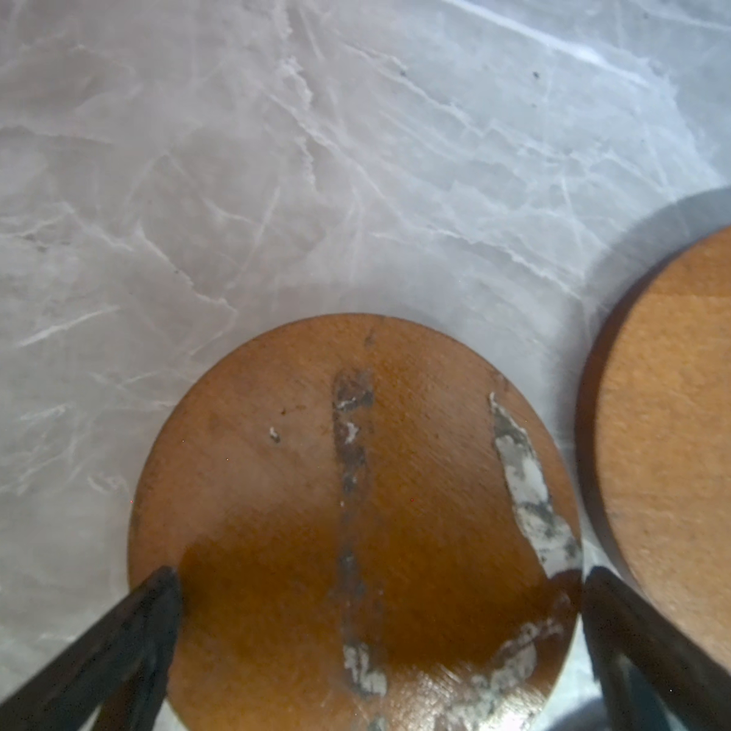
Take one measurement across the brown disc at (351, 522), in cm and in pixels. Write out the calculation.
True size ≈ 10.0 cm
Edge pixels: (131, 522), (577, 522)
Apparent size = 577 − 131 = 446 px
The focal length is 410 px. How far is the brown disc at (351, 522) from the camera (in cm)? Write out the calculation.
Depth = focal length × true size / apparent size = 410 × 10.0 / 446 = 9.2 cm
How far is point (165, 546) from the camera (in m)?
0.091
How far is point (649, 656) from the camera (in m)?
0.075
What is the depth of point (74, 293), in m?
0.115
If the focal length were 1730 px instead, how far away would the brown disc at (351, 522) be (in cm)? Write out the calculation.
Depth = focal length × true size / apparent size = 1730 × 10.0 / 446 = 38.8 cm
